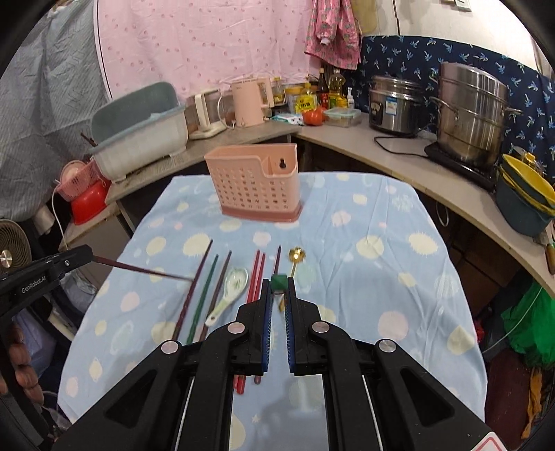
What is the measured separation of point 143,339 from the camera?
26.3 centimetres

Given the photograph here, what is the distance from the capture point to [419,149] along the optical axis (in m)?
0.65

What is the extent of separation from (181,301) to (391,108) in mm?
948

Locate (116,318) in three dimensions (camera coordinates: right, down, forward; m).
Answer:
(-0.299, 0.157, 0.288)

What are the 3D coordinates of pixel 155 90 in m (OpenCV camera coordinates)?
(-0.511, -0.594, 0.631)

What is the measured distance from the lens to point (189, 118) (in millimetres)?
875

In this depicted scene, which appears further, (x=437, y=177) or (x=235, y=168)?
(x=437, y=177)

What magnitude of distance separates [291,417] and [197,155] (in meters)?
0.77

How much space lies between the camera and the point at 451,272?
0.28m

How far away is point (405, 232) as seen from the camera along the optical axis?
364 mm

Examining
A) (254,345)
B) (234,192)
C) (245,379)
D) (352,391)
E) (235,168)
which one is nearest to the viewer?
(352,391)

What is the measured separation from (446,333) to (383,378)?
0.27m

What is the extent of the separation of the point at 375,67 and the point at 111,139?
1.31 m

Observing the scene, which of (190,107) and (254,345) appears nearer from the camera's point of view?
(254,345)

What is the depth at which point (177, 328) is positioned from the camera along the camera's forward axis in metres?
0.28

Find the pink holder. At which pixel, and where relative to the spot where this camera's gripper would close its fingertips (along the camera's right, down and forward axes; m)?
(255,184), offset (-0.046, -0.131, 0.273)

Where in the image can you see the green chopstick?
(279, 282)

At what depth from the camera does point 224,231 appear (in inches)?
17.38

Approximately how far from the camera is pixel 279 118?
3.070ft
